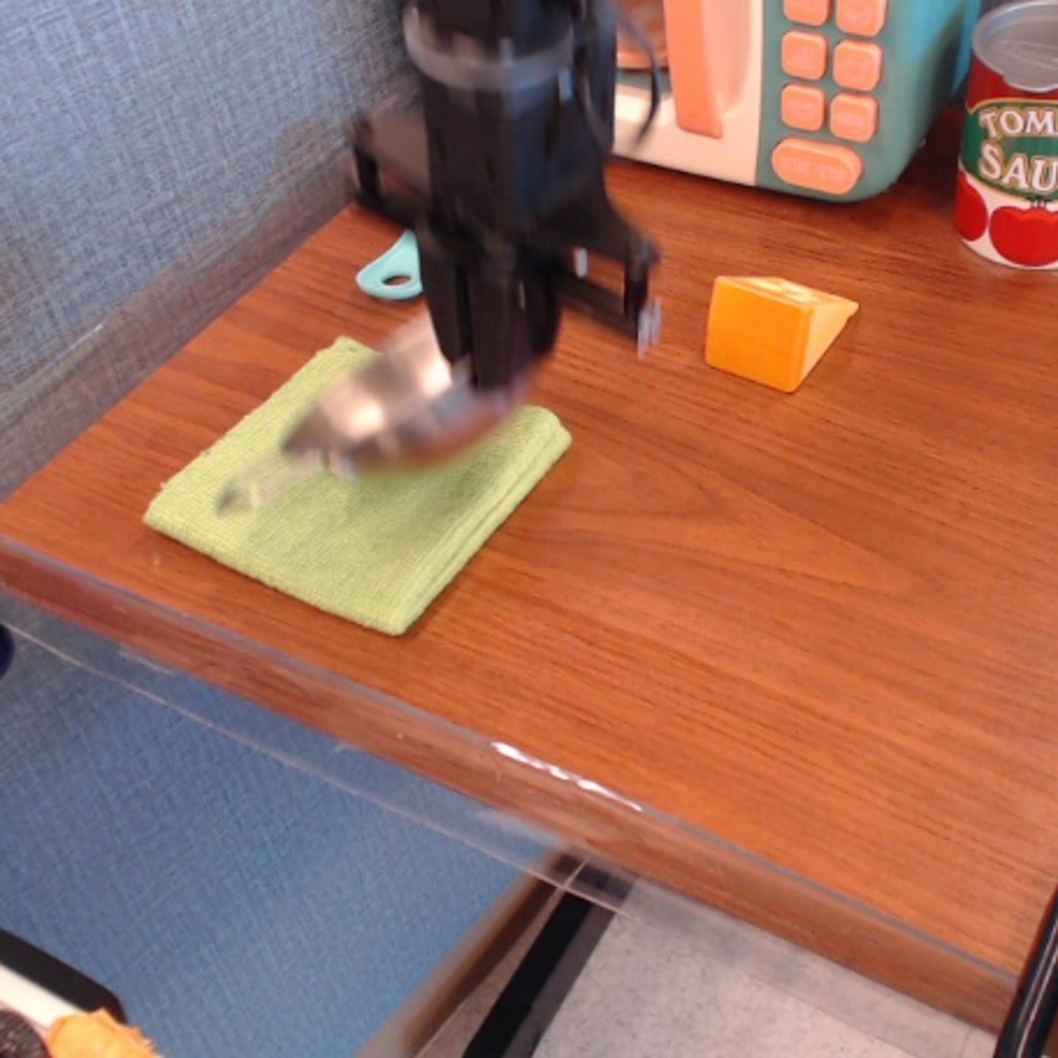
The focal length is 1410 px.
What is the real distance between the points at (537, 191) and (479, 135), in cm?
2.3
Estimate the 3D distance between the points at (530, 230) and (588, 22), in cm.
5.3
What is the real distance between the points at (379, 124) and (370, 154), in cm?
1.1
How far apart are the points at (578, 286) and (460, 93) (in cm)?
5.9
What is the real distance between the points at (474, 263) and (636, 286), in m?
0.055
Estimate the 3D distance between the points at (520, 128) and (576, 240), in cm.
3.1
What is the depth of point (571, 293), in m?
0.375
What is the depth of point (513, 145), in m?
0.345
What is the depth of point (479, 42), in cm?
32.8
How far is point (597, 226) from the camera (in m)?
0.363
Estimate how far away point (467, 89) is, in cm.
33.9
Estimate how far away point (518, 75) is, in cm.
32.8
